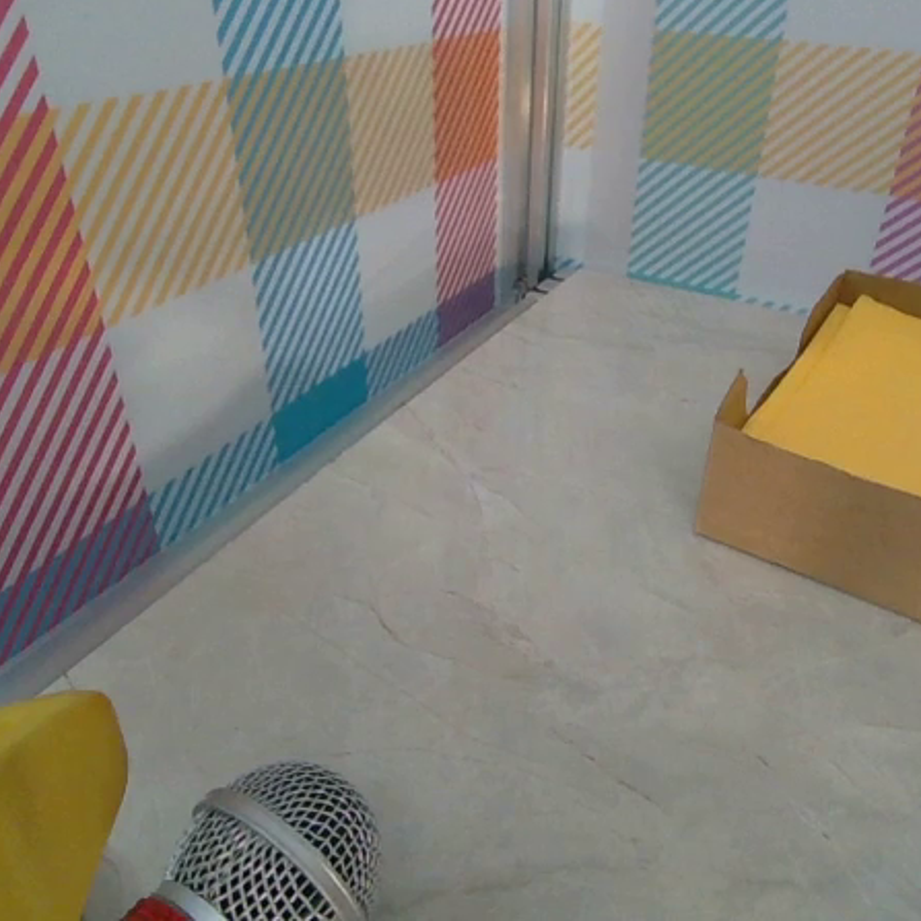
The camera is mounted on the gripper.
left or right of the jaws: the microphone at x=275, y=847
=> Left.
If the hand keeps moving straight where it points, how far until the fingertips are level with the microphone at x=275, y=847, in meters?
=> 0.049 m.
